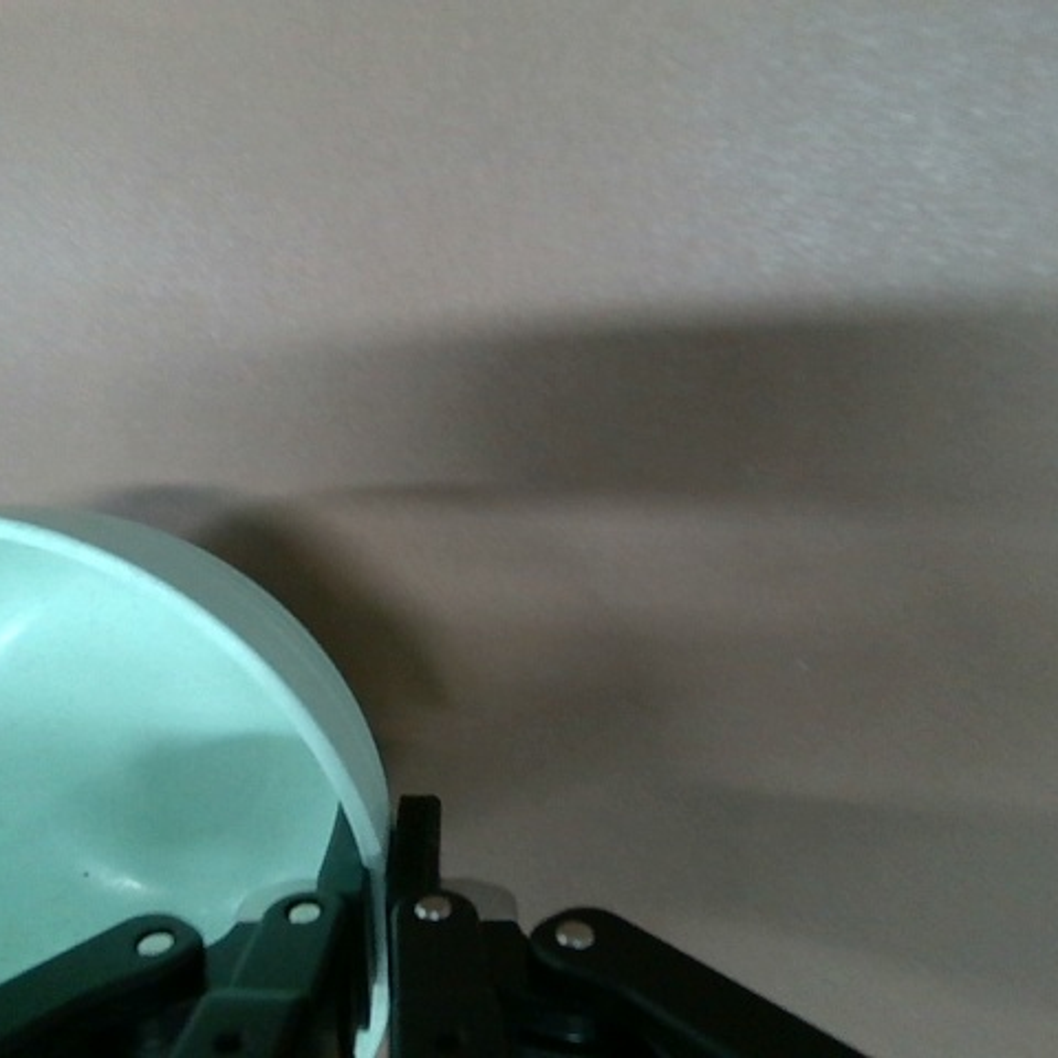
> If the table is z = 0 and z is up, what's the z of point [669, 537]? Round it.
0cm
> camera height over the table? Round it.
14cm
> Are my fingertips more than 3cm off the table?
no
